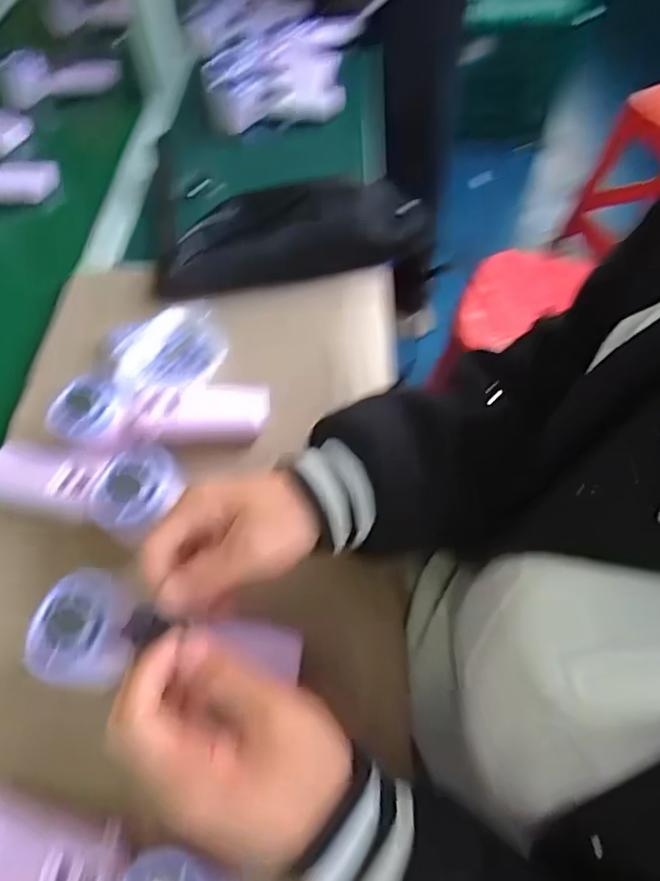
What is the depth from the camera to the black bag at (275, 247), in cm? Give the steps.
Opposite edges: (159, 259), (426, 214)
True size across the line of sight ~ 29.4 cm
Apparent size = sqrt((426 - 159)**2 + (259 - 214)**2) = 271 px
Focal length ~ 560 px
Distance from the camera = focal length * true size / apparent size = 560 * 29.4 / 271 = 60.8 cm
